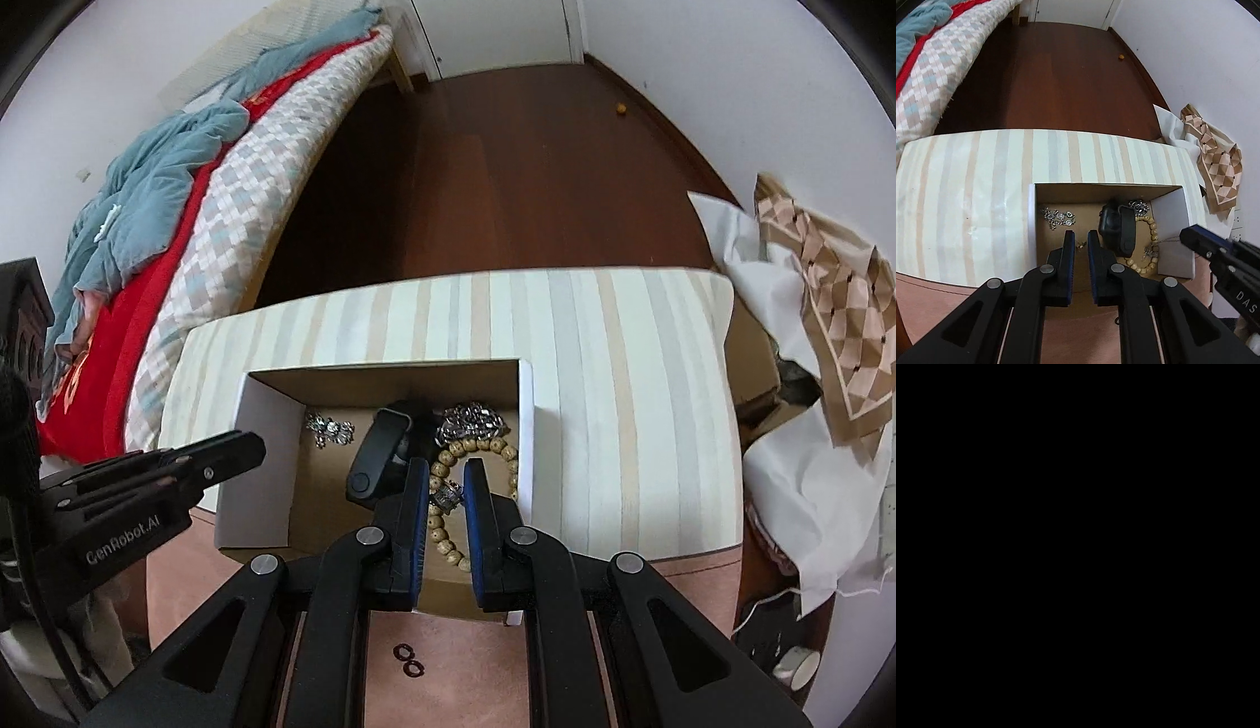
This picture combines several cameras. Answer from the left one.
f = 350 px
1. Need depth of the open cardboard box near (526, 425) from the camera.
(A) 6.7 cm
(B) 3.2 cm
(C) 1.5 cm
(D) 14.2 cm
D
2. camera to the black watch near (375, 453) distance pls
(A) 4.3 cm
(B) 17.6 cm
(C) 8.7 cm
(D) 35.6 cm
B
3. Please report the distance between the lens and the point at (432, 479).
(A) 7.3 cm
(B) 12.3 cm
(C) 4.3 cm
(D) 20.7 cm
D
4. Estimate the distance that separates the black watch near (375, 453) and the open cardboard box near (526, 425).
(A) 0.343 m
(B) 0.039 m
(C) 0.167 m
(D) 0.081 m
D
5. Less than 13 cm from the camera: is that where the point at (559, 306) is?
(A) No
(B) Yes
A
